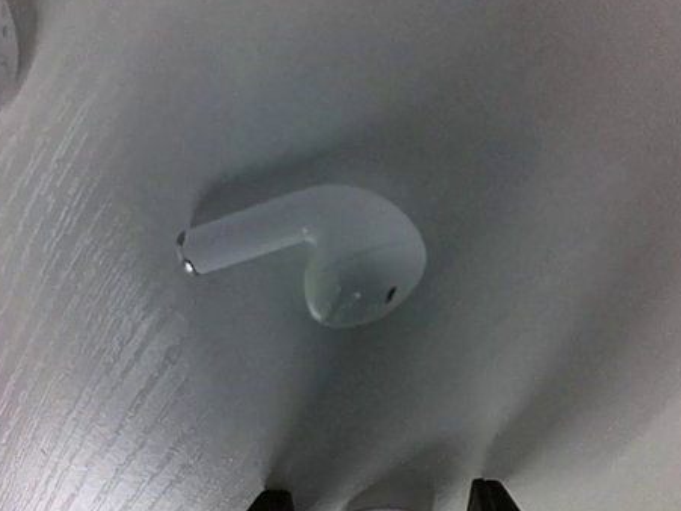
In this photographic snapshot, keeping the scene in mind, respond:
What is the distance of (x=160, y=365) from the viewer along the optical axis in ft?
0.254

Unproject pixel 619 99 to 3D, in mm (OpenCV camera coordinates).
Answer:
(39, -22, 64)

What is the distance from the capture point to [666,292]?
0.078 meters

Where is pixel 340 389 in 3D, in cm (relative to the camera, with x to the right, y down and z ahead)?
(0.0, 2.1, 8.1)

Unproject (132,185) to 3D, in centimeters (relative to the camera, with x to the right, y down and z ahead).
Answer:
(-2.8, -0.9, 6.5)

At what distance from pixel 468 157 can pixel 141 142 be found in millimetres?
43

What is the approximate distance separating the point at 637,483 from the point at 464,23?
0.108 meters

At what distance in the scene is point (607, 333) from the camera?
80 mm

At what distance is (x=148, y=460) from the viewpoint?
86 millimetres

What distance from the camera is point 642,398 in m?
0.088

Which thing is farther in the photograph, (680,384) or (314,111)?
(680,384)

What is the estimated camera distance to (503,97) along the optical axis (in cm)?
6.3

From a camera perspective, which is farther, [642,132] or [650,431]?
[650,431]

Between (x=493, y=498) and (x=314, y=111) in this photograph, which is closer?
(x=314, y=111)

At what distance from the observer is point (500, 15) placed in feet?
0.193

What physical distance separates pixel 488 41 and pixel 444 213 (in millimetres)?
24

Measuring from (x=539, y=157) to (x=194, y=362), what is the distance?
0.195 ft

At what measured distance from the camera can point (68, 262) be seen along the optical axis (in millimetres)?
69

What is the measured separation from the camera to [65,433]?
83 mm

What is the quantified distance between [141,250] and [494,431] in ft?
0.220
